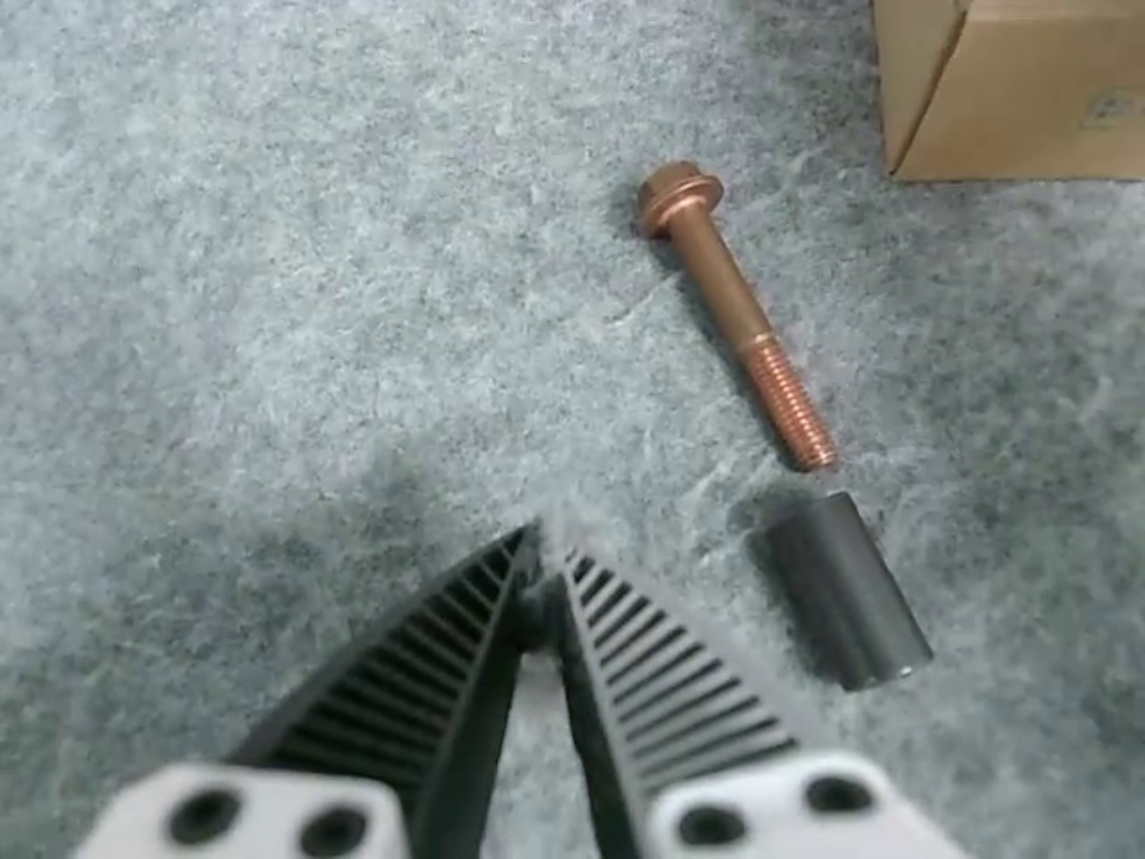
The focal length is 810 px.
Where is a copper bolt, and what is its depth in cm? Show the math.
Position in the image: (736, 314)
Edges: (664, 168), (787, 452)
Span in the image = √((787 − 664)² + (452 − 168)²) = 309 px
Actual span ≈ 6.7 cm
Depth = focal length × actual span / span in the image = 810 × 6.7 / 309 = 17.6 cm
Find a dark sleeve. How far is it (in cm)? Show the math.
Position in the image: (847, 593)
Edges: (798, 508), (889, 680)
Span in the image = √((889 − 798)² + (680 − 508)²) = 195 px
Actual span ≈ 3.4 cm
Depth = focal length × actual span / span in the image = 810 × 3.4 / 195 = 14.1 cm
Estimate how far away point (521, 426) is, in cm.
17.6
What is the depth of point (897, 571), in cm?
15.8
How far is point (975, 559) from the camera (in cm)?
15.7
